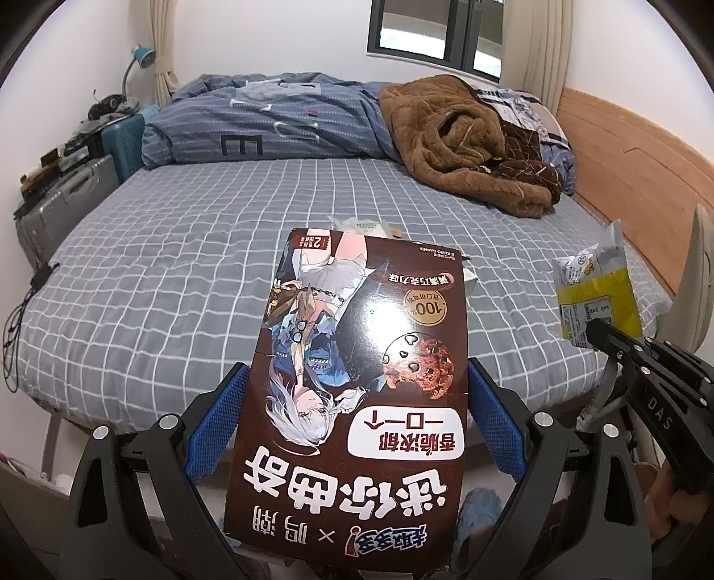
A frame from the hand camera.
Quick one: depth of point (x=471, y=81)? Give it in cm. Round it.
Roughly 101 cm from the viewpoint.
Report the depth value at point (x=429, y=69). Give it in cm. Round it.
The camera is 98 cm from point (x=429, y=69).
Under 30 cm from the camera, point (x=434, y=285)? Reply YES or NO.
YES
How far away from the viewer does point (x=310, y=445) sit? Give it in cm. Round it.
Roughly 9 cm.
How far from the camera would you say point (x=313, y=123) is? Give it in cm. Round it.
78 cm, roughly.
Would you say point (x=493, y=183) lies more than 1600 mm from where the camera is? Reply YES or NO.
NO
